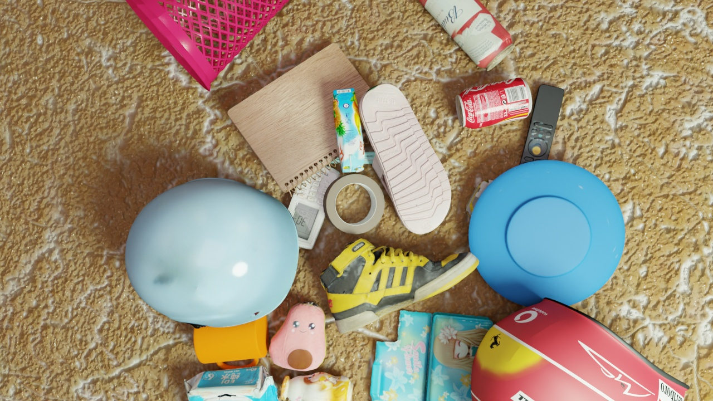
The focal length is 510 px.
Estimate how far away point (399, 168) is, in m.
0.767
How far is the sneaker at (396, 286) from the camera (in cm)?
77.9
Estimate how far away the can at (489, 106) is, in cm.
79.5
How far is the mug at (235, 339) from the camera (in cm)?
80.3
